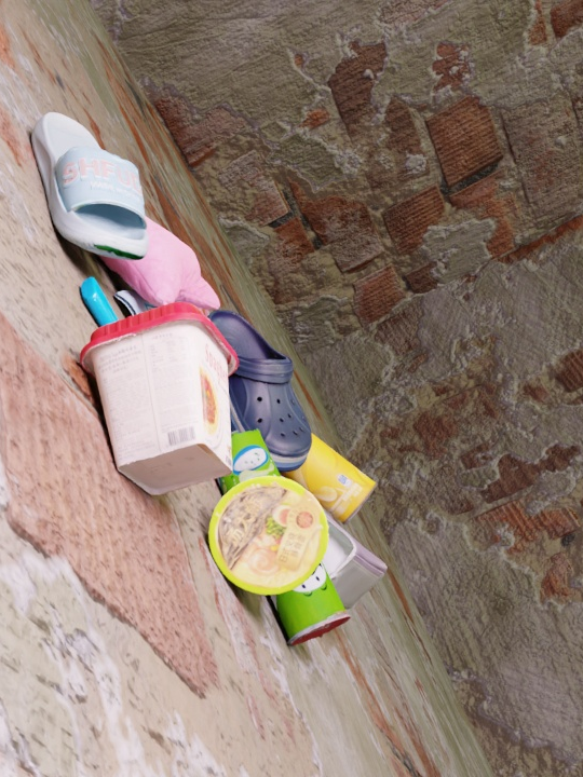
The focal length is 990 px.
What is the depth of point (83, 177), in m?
0.999
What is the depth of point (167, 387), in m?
0.759
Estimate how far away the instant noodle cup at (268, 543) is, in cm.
98.1
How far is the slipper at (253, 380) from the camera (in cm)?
122.9
